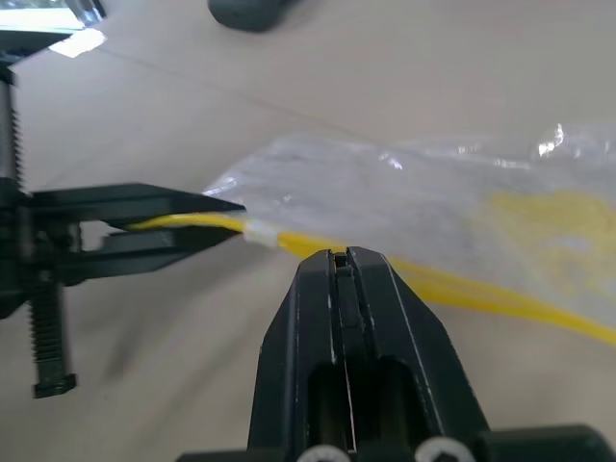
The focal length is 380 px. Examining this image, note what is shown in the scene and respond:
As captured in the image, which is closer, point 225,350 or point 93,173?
point 225,350

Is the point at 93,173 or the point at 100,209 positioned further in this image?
the point at 93,173

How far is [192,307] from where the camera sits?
19.3 cm

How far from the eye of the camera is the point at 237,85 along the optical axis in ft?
1.161

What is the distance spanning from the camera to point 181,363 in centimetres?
18.1

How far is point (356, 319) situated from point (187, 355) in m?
0.139

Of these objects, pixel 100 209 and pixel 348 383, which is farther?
pixel 100 209

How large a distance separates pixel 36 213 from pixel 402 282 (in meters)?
0.145

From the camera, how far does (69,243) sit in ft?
0.515

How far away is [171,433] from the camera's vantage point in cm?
16.4

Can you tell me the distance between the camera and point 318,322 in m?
0.066

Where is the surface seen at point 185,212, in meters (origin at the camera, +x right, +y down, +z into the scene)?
(-0.050, -0.008, 0.160)

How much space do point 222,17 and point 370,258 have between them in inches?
17.77

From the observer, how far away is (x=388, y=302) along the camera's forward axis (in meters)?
0.068

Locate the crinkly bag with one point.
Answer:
(405,182)

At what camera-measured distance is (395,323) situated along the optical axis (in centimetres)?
6.4

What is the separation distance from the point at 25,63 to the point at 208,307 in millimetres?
491

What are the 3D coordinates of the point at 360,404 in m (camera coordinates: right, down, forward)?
(0.010, 0.029, 0.063)
